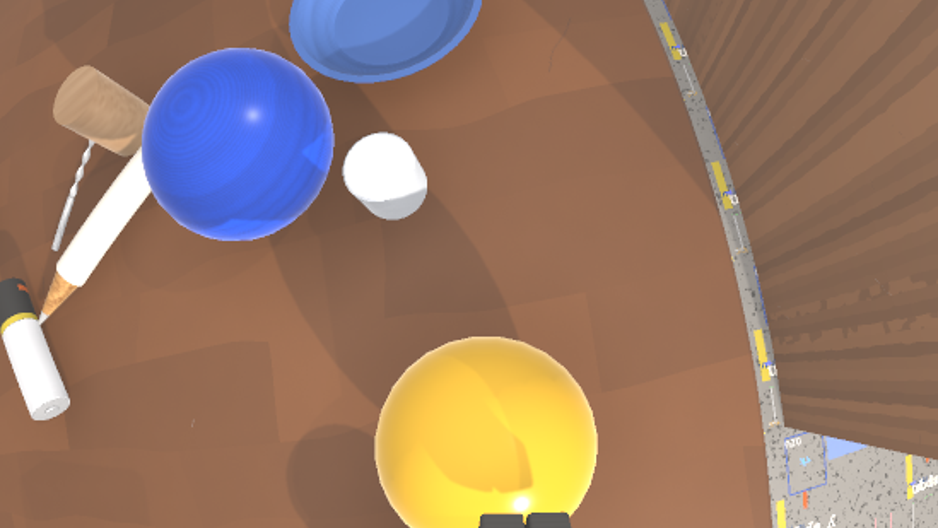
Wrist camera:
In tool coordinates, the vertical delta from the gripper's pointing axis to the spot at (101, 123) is 67 mm up.
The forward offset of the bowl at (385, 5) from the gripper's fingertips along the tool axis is 163 mm.
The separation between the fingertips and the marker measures 204 mm.
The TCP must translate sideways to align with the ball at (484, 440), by 8 mm to the left.
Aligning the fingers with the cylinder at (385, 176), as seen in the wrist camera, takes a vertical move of 47 mm up.
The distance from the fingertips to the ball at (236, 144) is 123 mm.
